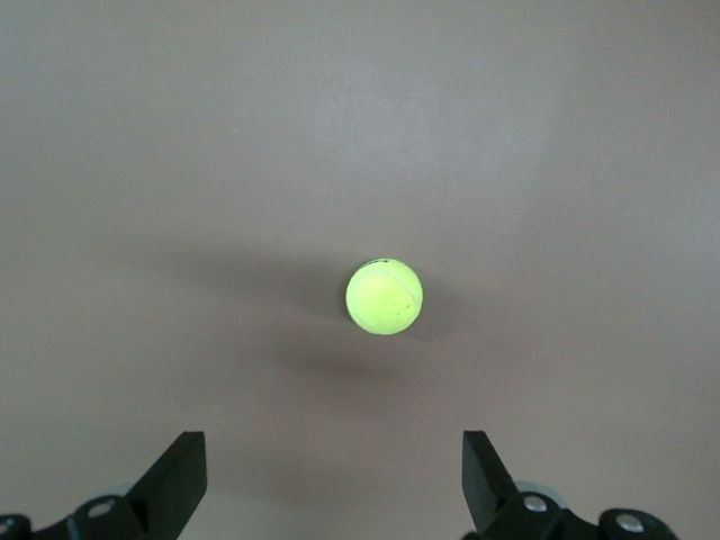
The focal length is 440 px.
the yellow-green tennis ball at pixel (384, 297) range from camera = 0.361 meters.
TCP line-up move for the yellow-green tennis ball at pixel (384, 297) = Right: 0.027 meters, then up: 0.026 meters.
